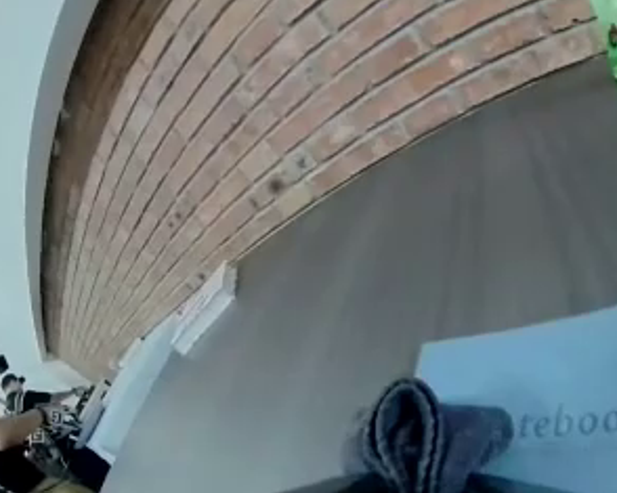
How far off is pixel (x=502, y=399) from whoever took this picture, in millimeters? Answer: About 102 mm
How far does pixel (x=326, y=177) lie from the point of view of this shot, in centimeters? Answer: About 68.9 cm
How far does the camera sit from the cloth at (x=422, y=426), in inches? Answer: About 3.2 in
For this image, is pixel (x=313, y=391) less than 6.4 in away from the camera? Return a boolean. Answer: False
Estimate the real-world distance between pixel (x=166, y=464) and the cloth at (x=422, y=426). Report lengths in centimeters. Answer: About 40.6 cm
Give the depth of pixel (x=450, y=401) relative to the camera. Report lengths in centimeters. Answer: About 12.2 cm
